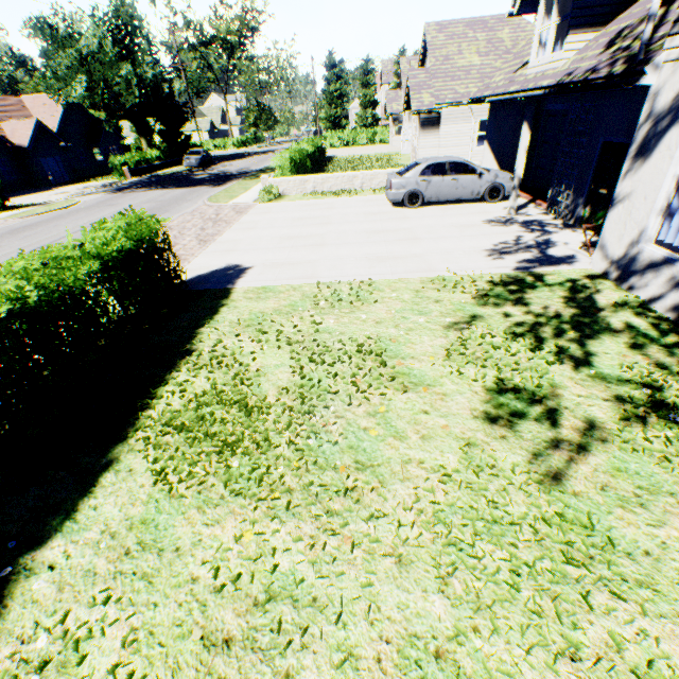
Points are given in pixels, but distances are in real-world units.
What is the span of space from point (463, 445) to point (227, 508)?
2.59m

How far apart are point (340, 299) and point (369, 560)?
494 centimetres

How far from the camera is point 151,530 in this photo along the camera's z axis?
3256 mm

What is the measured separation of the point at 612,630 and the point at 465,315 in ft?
15.0

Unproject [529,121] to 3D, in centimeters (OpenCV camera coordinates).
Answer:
(566, -648, 1009)

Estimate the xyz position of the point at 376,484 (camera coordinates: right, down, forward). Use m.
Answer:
(0.38, 1.49, 3.48)

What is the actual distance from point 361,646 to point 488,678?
85cm

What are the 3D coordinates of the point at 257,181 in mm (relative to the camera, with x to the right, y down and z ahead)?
(-5461, -10463, 22547)

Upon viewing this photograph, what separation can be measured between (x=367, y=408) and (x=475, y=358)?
76.1 inches

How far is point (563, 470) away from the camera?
345 centimetres

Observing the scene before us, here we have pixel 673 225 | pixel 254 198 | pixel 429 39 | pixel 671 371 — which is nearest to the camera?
pixel 671 371

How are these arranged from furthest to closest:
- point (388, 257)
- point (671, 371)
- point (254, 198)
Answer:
point (254, 198) > point (388, 257) > point (671, 371)

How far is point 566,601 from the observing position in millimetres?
2537

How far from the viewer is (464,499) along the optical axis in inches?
129

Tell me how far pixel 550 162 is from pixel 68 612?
17.6 meters

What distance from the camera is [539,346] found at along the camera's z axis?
512 cm

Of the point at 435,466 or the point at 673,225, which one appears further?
the point at 673,225

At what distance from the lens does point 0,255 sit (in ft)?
40.2

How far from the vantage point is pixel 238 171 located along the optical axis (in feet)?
98.7

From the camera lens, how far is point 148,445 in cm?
415

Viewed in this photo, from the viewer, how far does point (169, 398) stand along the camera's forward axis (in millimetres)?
4875

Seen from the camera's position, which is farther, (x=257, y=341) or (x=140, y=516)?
(x=257, y=341)

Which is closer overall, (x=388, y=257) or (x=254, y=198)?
(x=388, y=257)
